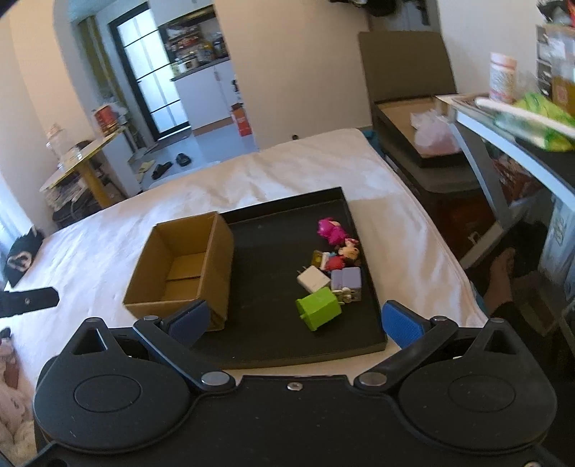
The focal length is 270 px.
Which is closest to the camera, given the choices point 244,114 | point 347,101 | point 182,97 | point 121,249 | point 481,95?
point 481,95

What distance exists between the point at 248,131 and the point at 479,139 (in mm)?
2144

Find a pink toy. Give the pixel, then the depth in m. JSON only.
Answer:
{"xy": [331, 231], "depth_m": 0.464}

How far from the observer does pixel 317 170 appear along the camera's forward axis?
2.229 feet

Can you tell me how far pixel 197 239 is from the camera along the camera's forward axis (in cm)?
49.0

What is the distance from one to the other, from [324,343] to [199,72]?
2.784m

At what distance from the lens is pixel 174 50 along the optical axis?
227.1 centimetres

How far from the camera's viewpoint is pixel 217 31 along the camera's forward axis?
2257mm

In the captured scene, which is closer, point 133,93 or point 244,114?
point 244,114

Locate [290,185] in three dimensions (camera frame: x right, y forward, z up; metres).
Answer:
(-0.010, 0.659, 0.129)

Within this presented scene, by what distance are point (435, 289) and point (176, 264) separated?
47.4 centimetres

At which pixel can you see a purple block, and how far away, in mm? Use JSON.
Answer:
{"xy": [346, 280], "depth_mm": 372}

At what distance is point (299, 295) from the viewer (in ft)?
1.359

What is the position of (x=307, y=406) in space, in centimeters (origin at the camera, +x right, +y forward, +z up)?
(0.3, 4.8, -3.5)

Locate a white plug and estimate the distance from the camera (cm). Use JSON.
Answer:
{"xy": [312, 279], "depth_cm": 41.4}

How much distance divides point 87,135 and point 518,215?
2.318m

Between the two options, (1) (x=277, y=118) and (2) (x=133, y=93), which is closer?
(1) (x=277, y=118)

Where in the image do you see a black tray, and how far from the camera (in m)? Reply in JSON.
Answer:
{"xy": [273, 323], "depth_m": 0.386}

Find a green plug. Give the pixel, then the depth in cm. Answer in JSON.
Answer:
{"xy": [318, 309], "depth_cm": 34.6}

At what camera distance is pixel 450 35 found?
2.155 ft

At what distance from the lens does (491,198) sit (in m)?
0.479

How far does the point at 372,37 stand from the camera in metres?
0.699
